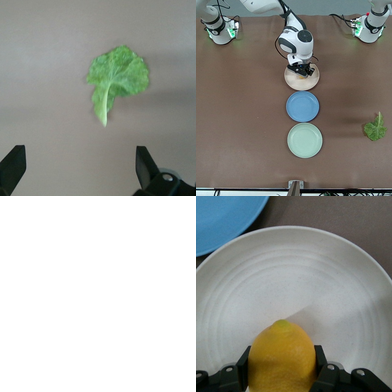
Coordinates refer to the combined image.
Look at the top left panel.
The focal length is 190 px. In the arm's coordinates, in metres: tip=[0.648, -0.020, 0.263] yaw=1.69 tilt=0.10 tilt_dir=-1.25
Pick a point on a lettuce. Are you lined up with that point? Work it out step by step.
Lettuce: at (117, 76)
Spot straight below the gripper: (98, 101)
Gap right in the image: about 0.042 m
Gap up in the image: about 0.054 m
Image right, in the arm's axes = (cos(yaw), sin(yaw)) = (cos(1.69), sin(1.69)) = (-0.119, 0.993)
Image up, in the arm's axes = (-sin(yaw), cos(yaw)) = (-0.993, -0.119)
Move = gap right * image right + gap up * image up = 0.042 * (-0.119, 0.993) + 0.054 * (-0.993, -0.119) = (-0.059, 0.035) m
New position = tip + move = (0.648, -0.020) + (-0.059, 0.035) = (0.589, 0.015) m
Length of the move = sqrt((-0.059)^2 + 0.035^2) = 0.069 m
Lined up (within 0.02 m)? 0.069 >= 0.02, so no
